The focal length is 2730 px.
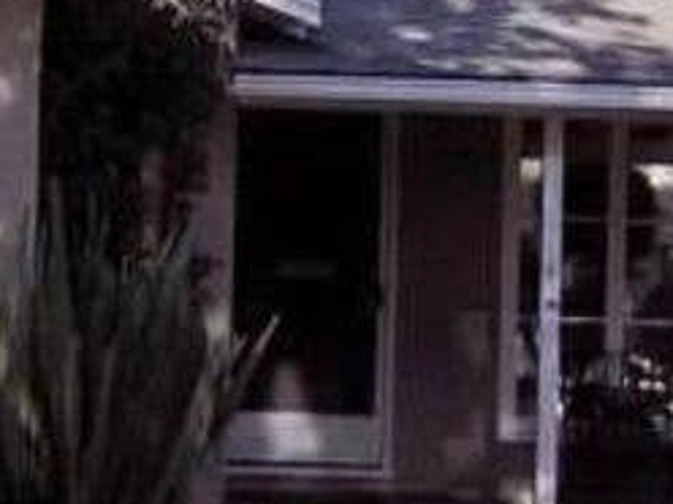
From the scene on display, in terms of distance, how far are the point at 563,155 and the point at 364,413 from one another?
6.10 ft

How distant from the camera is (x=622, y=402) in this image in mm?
14973

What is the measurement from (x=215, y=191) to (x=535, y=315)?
9.33ft

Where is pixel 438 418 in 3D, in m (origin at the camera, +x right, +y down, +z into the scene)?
(0.56, 0.92, 15.20)

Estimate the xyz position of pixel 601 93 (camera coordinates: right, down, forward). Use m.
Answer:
(1.22, -0.73, 12.77)

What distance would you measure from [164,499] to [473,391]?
576 centimetres

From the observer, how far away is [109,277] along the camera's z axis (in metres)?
9.80

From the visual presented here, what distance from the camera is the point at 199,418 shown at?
31.7 ft

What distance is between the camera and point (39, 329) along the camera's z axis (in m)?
9.57

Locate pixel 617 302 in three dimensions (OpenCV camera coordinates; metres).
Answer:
(1.58, 0.28, 15.66)

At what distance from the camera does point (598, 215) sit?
15.7 metres

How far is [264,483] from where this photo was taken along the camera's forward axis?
1480cm

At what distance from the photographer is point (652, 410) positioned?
49.3 feet

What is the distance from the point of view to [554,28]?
13950mm

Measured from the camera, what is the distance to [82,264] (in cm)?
1004

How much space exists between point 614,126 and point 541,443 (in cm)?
290
